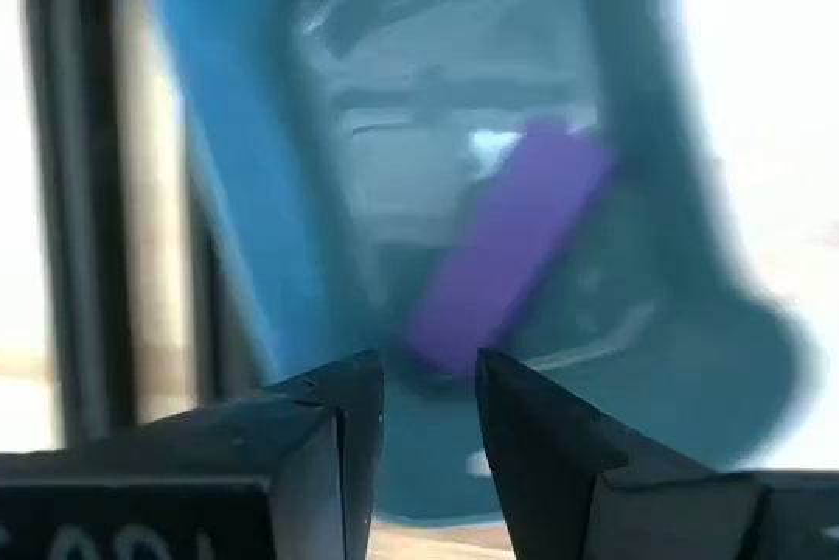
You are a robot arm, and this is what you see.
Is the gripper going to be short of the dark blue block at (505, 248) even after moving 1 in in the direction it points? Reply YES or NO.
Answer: YES
